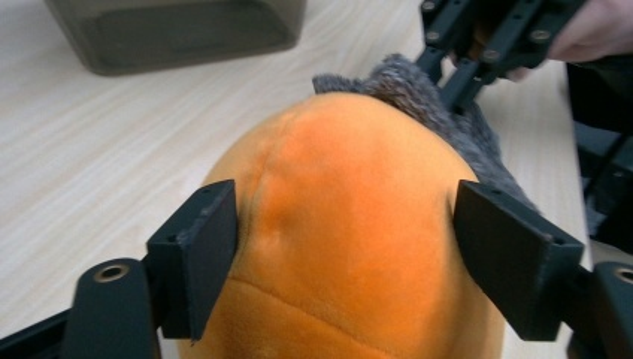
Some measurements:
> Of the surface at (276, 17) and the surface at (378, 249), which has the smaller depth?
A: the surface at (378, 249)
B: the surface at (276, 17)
A
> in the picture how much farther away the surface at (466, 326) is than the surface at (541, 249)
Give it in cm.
2.1 cm.
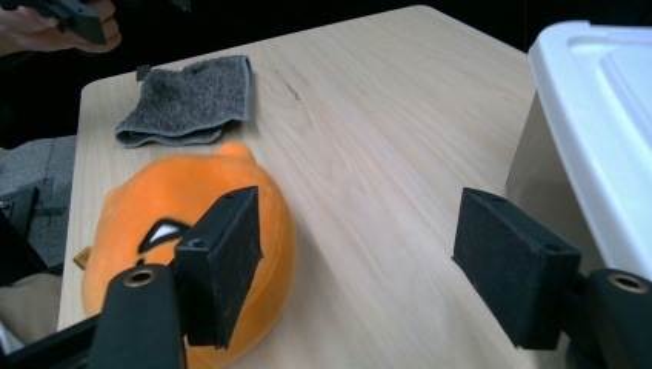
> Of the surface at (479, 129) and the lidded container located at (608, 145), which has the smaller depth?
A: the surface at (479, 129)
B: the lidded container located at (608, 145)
B
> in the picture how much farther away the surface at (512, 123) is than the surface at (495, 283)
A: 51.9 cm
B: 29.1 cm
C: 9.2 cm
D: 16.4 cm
B
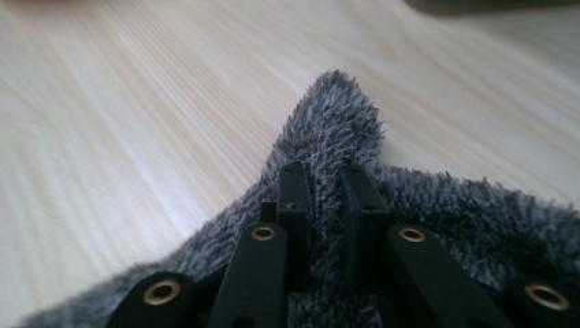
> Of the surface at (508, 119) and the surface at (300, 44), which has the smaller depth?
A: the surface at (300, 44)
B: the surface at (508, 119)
B
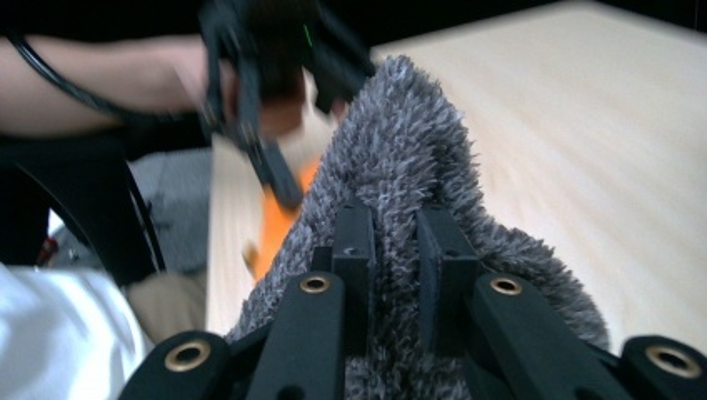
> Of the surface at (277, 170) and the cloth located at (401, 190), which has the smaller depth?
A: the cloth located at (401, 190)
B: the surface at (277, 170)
A
